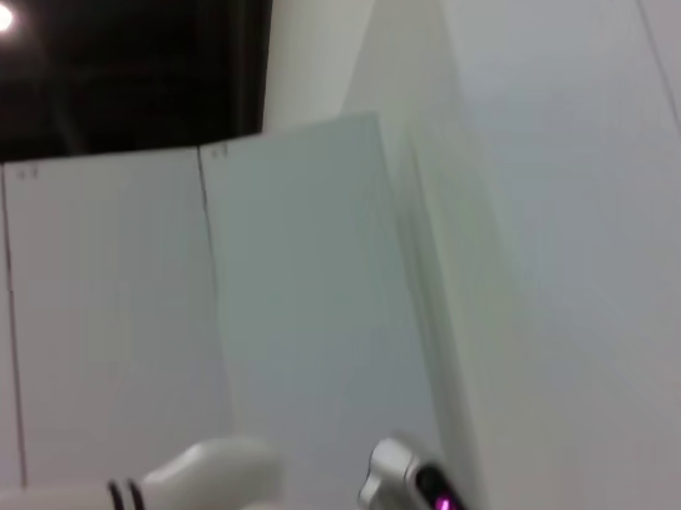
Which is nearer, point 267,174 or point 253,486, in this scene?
point 253,486

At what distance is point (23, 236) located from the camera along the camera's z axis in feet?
4.888

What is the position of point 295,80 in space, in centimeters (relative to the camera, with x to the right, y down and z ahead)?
(-13.9, -53.9, 237.0)

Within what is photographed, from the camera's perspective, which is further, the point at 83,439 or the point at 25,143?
the point at 25,143

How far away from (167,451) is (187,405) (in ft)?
0.291

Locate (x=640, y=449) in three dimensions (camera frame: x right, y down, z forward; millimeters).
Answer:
(273, 177, 687)

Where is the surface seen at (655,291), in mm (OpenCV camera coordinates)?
(264, 31, 636)

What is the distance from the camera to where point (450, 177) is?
1137 millimetres

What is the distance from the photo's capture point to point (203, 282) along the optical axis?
146.2cm

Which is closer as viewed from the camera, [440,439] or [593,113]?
[593,113]

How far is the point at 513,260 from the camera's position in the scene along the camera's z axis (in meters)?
0.905

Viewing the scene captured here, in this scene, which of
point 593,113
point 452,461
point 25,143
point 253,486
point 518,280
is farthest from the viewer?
point 25,143

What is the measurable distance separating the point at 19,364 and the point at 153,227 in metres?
0.351

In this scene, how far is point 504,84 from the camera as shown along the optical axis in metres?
0.865

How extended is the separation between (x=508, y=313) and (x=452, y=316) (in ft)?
0.817

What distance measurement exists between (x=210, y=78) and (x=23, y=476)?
3.302m

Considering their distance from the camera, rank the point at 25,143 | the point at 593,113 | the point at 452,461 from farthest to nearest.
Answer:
the point at 25,143
the point at 452,461
the point at 593,113

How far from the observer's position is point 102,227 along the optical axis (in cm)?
149.8

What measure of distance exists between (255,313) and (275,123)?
5.455 ft

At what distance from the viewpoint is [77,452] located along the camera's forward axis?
138.2 centimetres

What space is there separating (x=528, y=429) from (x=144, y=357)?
0.767 m

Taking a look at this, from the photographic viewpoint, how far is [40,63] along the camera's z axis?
13.339 feet

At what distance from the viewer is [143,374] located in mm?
1417
